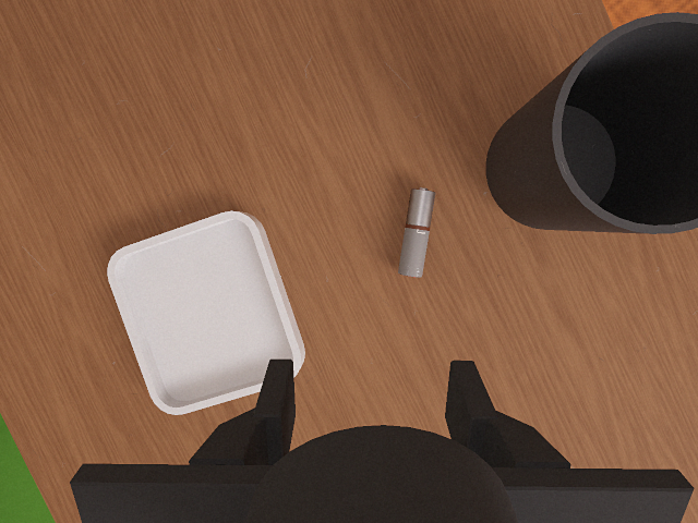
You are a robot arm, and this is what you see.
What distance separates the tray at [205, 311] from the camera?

27.8 centimetres

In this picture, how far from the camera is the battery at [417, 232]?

25.1 centimetres

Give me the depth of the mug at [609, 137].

24.7 centimetres

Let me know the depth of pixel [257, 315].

27.5 centimetres

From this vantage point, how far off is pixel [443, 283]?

26.6 centimetres

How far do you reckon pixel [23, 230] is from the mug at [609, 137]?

36.3 centimetres

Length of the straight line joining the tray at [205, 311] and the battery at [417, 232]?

14.0 centimetres

